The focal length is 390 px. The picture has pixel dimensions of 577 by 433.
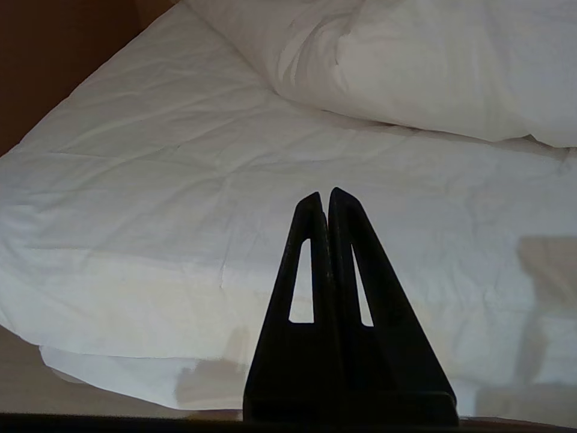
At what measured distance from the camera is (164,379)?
0.57 metres

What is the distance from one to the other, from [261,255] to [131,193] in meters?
0.20

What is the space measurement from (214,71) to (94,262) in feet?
1.48

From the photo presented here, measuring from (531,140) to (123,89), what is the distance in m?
0.67

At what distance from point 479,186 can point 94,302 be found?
1.694ft

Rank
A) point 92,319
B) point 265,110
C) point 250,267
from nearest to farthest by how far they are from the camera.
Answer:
point 250,267
point 92,319
point 265,110

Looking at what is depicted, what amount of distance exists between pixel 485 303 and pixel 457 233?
83 mm

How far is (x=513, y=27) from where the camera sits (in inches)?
18.09

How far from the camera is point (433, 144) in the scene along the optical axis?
567 mm

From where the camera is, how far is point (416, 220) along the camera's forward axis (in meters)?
0.47

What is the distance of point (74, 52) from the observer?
1.82 m

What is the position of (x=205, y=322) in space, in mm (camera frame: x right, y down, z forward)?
(-105, 134, 497)

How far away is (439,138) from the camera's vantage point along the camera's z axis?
1.901 feet

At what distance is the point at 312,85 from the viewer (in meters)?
0.58

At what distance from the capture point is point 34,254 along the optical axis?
49.3cm

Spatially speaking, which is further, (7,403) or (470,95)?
(7,403)

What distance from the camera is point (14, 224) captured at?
49.7 centimetres

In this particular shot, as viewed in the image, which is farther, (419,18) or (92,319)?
(92,319)

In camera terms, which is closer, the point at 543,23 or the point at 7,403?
the point at 543,23

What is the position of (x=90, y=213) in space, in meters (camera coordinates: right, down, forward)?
(-0.248, -0.004, 0.494)

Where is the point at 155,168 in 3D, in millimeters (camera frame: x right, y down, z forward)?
(-181, -65, 539)

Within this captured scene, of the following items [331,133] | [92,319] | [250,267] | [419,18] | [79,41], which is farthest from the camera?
[79,41]

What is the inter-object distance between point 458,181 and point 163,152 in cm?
40.5
